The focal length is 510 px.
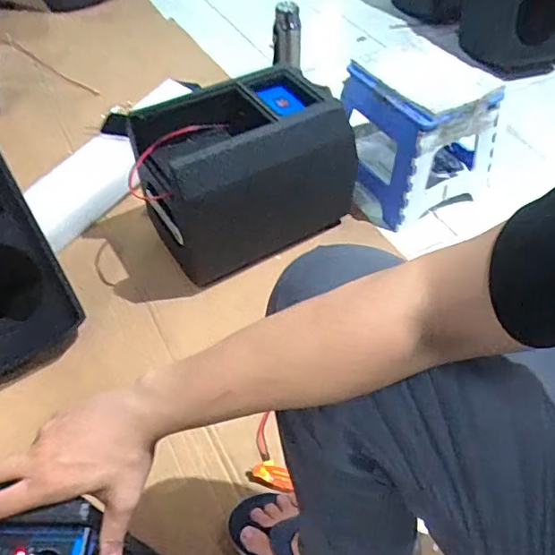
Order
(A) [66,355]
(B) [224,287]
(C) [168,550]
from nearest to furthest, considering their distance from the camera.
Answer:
(C) [168,550]
(A) [66,355]
(B) [224,287]

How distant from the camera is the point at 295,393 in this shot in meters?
0.361

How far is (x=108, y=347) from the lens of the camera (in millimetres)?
956

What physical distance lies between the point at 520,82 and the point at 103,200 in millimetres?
1231

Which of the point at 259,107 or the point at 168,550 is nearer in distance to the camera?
the point at 168,550

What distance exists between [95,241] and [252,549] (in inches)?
28.15

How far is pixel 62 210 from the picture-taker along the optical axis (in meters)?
1.153

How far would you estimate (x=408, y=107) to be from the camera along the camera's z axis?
3.200ft

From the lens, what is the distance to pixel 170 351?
3.133 feet

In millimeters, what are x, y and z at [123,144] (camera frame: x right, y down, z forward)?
(-341, -294, 1117)

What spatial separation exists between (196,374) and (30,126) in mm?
1157

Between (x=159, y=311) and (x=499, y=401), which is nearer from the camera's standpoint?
(x=499, y=401)

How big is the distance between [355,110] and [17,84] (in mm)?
1075

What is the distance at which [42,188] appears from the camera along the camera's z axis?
1.166 m

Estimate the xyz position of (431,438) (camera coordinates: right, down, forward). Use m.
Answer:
(0.127, 0.132, 0.416)

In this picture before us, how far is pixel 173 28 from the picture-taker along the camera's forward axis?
1665 millimetres

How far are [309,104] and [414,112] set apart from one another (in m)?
0.214

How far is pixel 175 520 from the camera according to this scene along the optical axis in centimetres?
74.7

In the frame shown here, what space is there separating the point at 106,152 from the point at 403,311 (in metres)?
0.991

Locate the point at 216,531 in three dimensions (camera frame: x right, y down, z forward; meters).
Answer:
(-0.092, 0.380, 0.756)

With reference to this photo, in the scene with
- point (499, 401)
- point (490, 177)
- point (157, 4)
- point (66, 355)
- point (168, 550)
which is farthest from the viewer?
point (157, 4)

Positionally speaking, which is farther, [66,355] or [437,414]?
[66,355]

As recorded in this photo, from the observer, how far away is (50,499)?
384 mm
